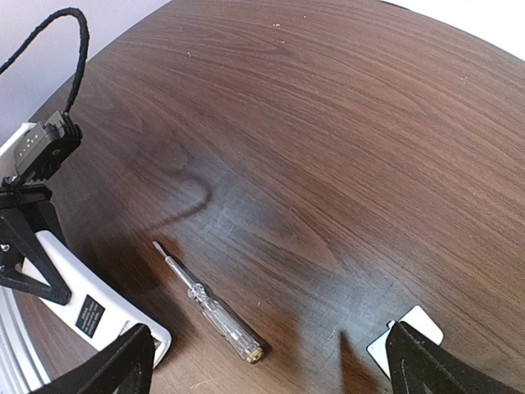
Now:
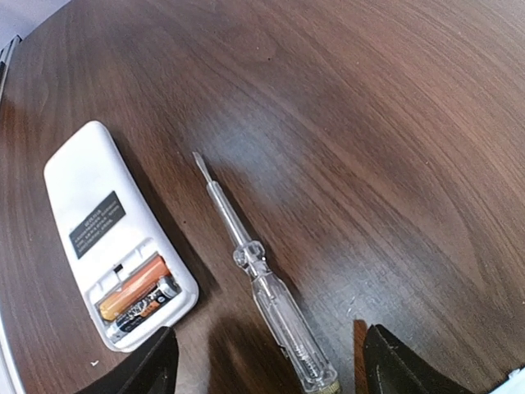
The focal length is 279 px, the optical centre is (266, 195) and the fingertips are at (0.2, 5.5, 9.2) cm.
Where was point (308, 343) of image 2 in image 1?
[237, 331]
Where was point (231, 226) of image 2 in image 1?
[183, 278]
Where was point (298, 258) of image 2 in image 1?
[223, 287]
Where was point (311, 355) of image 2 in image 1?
[240, 337]
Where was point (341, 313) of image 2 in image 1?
[254, 311]
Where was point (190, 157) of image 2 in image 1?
[152, 245]
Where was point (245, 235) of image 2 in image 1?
[191, 281]
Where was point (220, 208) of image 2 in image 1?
[175, 270]
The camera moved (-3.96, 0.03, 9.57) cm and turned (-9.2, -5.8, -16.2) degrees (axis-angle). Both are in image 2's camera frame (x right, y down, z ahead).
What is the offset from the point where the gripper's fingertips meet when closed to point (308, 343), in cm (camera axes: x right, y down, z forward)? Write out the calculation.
In image 1: (237, 331)
Lens distortion: large, but it mostly cancels out here
Without the rotation = (237, 331) rotated by (9.2, 5.8, 16.2) degrees = (238, 270)
Disparity in y = 270 − 343 = -73 px
Pixels from centre = 270 − 195 = 75 px
Depth = (focal length × move down − pixels from centre × move ahead) ÷ disparity = (279 × 0.03 − 75 × 9.57) ÷ (-73) = (8.37 − 717.75) ÷ (-73) = -709.38 ÷ (-73) = 9.7 cm
Right of the camera ≈ 1.7 cm
Down from the camera ≈ 5.8 cm
From the fingertips = (right, down, depth) − fingertips = (1.7, 5.8, 9.7) − (0.2, 5.5, 9.2) = (1.5, 0.3, 0.5) cm
Between the fingers? yes
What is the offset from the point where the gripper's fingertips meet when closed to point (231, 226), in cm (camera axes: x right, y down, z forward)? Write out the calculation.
In image 1: (183, 278)
Lens distortion: too large to triangulate
Estimated depth ≈ 12.2 cm
Right of the camera = (x − centre x) × depth ÷ focal length = (231 − 266) × 12.2 ÷ 279 = -1.5 cm
Down from the camera = (y − centre y) × depth ÷ focal length = (226 − 195) × 12.2 ÷ 279 = 1.4 cm
From the fingertips = (right, down, depth) − fingertips = (-1.5, 1.4, 12.2) − (0.2, 5.5, 9.2) = (-1.7, -4.1, 3.0) cm
Between the fingers? no
